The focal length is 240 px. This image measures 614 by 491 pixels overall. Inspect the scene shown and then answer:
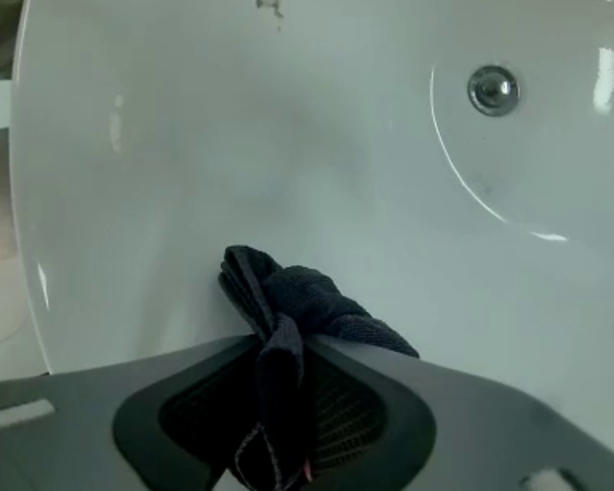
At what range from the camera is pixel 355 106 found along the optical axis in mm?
212

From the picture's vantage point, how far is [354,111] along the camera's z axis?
212 mm

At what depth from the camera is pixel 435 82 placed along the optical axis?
247mm

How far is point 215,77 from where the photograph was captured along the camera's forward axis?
156mm

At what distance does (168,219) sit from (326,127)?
15.4cm

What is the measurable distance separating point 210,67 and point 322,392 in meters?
0.225

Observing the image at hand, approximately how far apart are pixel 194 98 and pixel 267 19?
99 millimetres

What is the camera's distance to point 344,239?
211 mm

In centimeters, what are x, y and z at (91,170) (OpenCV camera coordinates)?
(-16.0, -5.3, 13.4)

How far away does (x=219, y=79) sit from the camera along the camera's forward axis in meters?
0.157

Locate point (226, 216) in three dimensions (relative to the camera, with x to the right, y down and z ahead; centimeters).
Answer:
(-5.9, -2.0, 16.8)

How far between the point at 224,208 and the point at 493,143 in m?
0.332

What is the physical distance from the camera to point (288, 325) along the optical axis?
10.8cm

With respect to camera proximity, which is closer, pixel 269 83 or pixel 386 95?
pixel 269 83

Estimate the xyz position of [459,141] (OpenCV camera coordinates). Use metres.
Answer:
(0.200, -0.129, 0.270)

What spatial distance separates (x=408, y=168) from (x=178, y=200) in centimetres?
22.6

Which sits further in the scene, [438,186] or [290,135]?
[438,186]

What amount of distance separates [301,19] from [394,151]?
159 millimetres

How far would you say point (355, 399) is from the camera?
73 millimetres

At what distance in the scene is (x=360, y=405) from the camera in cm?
7.1

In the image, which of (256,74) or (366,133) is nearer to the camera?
(256,74)
